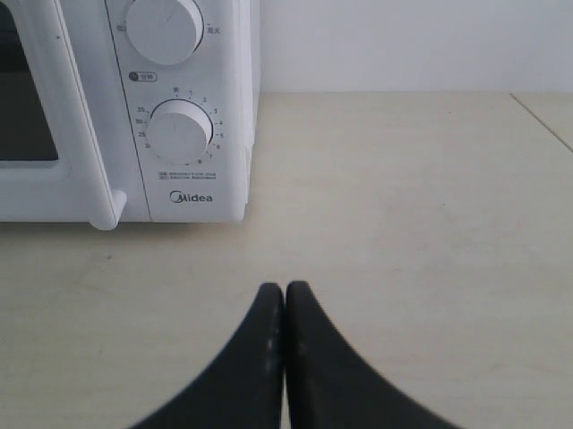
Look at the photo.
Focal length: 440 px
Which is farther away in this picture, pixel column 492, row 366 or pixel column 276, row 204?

Pixel column 276, row 204.

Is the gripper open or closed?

Closed, or very nearly

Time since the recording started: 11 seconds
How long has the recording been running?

11 seconds

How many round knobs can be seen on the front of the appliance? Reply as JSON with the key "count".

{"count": 2}

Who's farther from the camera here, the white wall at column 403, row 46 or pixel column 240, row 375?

The white wall at column 403, row 46.

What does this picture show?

A white Midea microwave stands on a pale wood-look surface against a white background, with the dark tips of a gripper pointing in from the bottom.

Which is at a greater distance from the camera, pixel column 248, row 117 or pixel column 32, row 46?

Pixel column 248, row 117.

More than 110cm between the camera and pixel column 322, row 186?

No.

